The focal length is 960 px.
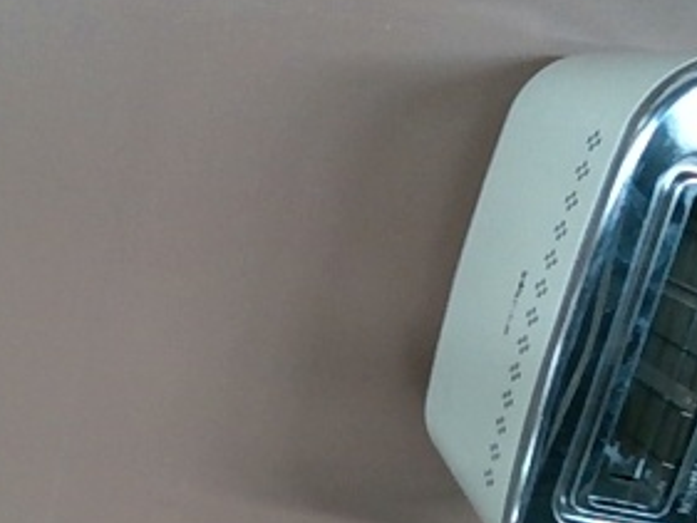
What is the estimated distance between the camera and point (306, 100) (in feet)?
1.800

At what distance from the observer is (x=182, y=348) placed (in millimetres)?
565

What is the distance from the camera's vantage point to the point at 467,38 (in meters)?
0.556

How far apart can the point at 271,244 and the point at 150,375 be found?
0.353 feet

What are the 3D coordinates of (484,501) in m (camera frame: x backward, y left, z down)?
(-0.460, -0.064, 0.115)

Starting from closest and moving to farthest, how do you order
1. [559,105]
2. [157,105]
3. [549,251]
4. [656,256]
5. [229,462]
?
[656,256], [549,251], [559,105], [157,105], [229,462]

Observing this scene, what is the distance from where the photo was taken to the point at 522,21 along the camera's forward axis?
56.0 centimetres

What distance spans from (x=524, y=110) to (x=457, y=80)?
50 mm

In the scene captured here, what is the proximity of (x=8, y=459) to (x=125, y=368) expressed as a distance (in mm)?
95

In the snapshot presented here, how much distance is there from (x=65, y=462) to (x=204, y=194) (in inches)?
7.34

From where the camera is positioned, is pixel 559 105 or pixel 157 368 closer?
pixel 559 105

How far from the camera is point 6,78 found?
51.9 centimetres

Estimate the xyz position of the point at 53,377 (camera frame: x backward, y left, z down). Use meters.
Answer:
(-0.556, 0.177, 0.069)

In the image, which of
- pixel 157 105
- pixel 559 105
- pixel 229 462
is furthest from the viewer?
pixel 229 462

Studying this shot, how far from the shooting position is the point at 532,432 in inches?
16.63

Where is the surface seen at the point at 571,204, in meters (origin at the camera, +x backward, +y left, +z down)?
(-0.432, -0.094, -0.023)

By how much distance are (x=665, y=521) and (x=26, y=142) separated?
14.93 inches

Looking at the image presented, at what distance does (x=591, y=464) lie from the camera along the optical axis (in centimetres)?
42.4

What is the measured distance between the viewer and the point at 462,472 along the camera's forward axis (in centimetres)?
50.3

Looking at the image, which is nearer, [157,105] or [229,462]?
[157,105]

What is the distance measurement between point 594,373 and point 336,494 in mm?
237

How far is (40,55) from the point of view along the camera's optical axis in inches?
20.48
